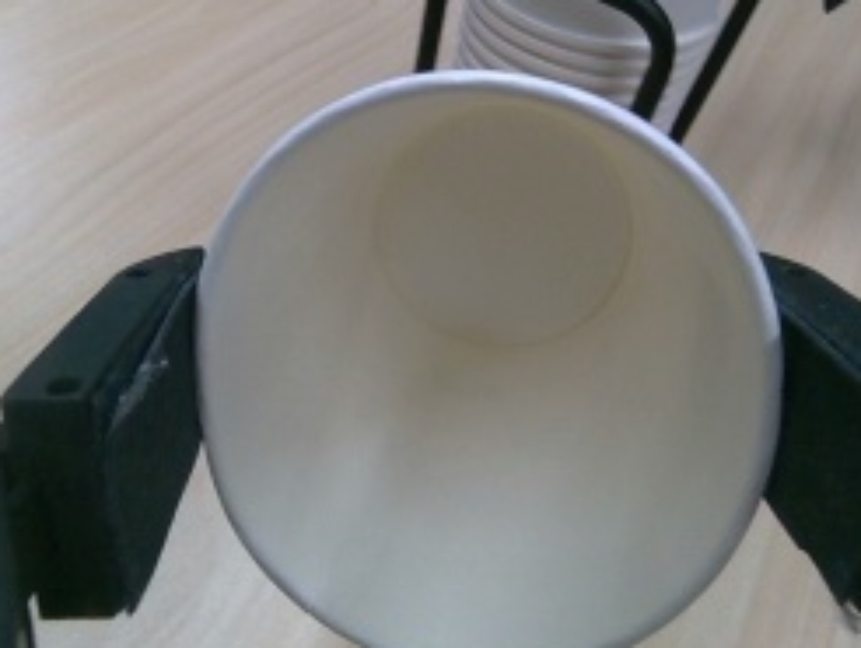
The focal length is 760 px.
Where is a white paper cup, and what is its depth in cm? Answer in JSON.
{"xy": [491, 348], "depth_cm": 13.9}
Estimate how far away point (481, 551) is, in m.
0.095
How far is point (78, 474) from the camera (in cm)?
6.7
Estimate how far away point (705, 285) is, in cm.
9.3
